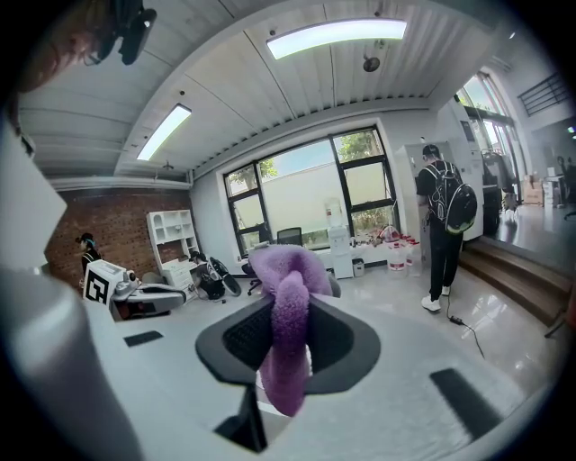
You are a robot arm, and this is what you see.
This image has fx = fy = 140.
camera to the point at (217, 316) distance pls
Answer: 166 centimeters
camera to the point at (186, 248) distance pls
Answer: 273 centimeters
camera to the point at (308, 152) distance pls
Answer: 258 centimeters
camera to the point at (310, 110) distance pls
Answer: 191 centimeters
